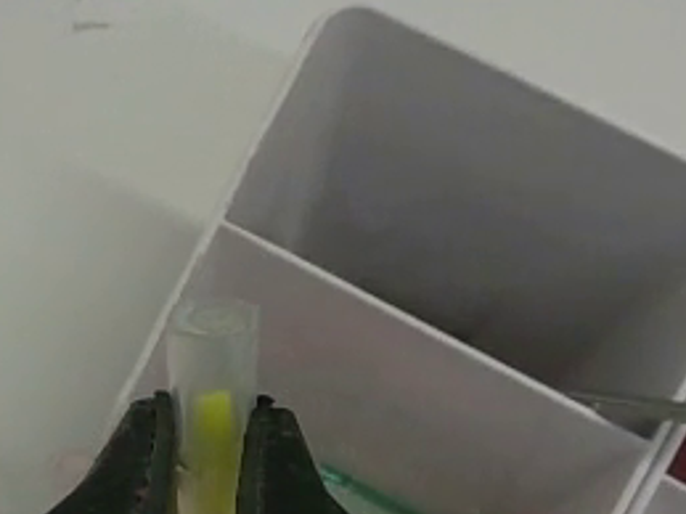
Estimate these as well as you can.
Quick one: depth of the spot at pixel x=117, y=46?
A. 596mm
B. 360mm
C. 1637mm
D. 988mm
B.
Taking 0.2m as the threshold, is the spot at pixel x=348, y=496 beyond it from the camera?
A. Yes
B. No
A.
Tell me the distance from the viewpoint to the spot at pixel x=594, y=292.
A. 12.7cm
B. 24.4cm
B.
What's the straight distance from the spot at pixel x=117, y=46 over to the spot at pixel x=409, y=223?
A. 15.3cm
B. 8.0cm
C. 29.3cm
A.
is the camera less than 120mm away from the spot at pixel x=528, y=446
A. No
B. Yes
A.
